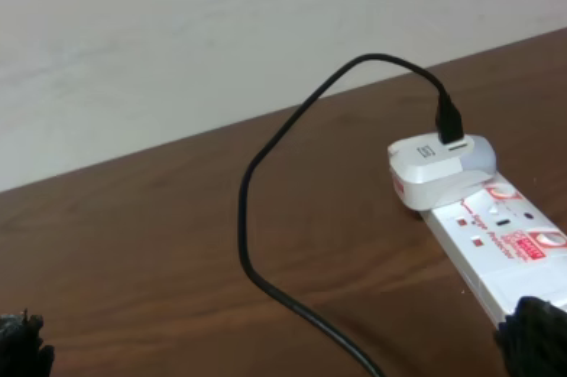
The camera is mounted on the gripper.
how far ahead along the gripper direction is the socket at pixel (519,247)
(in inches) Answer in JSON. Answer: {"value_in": 6.3}
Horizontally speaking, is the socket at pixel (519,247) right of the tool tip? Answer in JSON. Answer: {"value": true}
